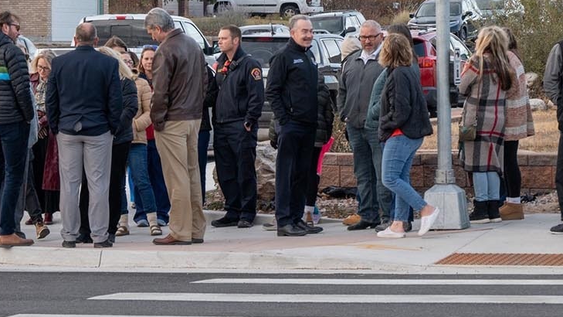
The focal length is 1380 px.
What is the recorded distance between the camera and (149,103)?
13365 mm

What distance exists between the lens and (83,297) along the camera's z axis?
10111 mm

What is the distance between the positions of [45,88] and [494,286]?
484cm

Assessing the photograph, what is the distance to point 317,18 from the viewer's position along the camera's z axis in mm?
34216

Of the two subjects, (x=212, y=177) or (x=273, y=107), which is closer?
(x=273, y=107)

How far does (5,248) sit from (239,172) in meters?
2.50

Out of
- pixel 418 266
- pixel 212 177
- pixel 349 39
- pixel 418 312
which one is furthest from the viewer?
pixel 212 177

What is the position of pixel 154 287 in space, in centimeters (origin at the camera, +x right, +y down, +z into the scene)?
(-97, 98, 1060)

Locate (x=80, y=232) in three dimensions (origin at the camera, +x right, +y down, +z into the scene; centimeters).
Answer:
(-183, 67, 1264)

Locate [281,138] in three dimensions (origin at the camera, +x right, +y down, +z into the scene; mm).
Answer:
(0, -184, 12857)

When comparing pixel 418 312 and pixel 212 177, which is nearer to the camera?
pixel 418 312

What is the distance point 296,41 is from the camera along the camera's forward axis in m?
12.9

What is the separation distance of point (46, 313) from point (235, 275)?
224 cm

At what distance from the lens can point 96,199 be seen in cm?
1222

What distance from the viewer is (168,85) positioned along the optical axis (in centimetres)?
1222

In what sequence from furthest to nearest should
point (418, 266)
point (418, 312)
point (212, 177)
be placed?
point (212, 177)
point (418, 266)
point (418, 312)

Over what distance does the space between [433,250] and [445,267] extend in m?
0.67

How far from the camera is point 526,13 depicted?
25.8 meters

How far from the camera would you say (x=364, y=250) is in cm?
1191

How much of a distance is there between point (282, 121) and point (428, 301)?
12.3 ft

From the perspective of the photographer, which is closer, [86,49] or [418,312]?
[418,312]

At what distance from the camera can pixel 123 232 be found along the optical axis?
43.9 ft

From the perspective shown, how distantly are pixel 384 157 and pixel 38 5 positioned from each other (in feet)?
109
